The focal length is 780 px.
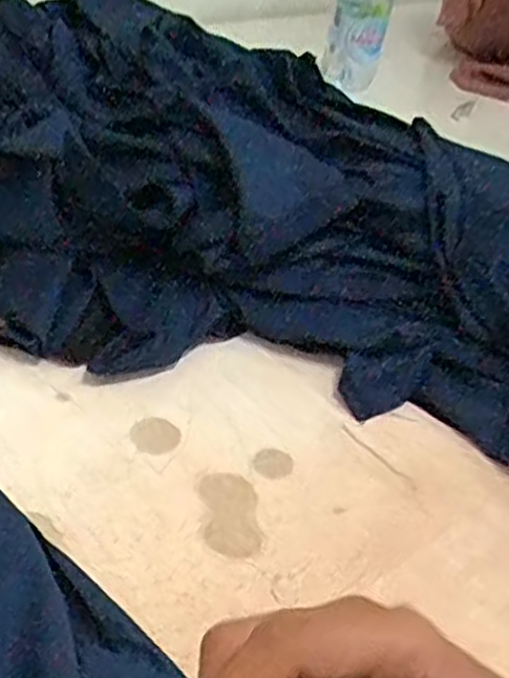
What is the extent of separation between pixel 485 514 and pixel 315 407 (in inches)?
5.62

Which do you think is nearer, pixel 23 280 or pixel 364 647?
pixel 364 647

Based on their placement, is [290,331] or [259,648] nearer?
[259,648]

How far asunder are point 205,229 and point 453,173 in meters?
0.221

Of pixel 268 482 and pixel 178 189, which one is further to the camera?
pixel 178 189

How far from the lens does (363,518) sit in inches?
20.66

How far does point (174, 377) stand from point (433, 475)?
0.208 meters

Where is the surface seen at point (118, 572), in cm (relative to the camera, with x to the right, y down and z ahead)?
(-8.2, 14.0, 45.4)

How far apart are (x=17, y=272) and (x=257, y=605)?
35.1 cm

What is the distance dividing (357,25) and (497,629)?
0.961 meters

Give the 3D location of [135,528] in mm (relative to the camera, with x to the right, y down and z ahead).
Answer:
(-76, 121, 485)

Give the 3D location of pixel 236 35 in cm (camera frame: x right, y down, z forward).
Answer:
(-3.5, -53.5, 143.3)

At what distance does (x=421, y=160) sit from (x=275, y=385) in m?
0.255

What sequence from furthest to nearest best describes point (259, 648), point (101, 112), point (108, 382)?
point (101, 112) > point (108, 382) > point (259, 648)

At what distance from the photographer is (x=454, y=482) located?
1.853 ft

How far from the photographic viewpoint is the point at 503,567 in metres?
0.513

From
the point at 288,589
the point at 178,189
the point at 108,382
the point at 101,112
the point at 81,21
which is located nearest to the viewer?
the point at 288,589

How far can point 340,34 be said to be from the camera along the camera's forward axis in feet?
4.012

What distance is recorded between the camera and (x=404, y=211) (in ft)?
2.224

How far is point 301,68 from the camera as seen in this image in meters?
0.792

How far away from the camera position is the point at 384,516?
0.534 m

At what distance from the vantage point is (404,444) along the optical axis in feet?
1.911

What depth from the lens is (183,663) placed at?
40.7cm
